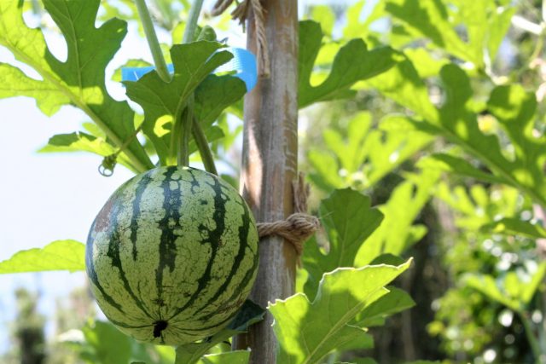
How wide must the gripper open to fit around the watermelon seen at (x=172, y=255)?
a: 14 cm
b: 9 cm
a
How wide does the knotted rope seen at (x=294, y=221) measure?
a: 3 cm
b: 6 cm
c: 2 cm
d: 1 cm
b
Could you estimate how far the green leaf seen at (x=179, y=92) is from the camera?
a: 90 cm
b: 59 cm
a
Need depth of the lobed leaf seen at (x=340, y=233) from the camera.
a: 203 cm
b: 828 cm
c: 410 cm
d: 100 cm
d
Grasp planning: width of the blue plastic ribbon seen at (x=234, y=65)?
a: 4 cm
b: 2 cm
b
please estimate depth for the blue plastic ribbon seen at (x=234, y=65)
a: 94 cm
b: 196 cm
c: 411 cm
d: 860 cm
a
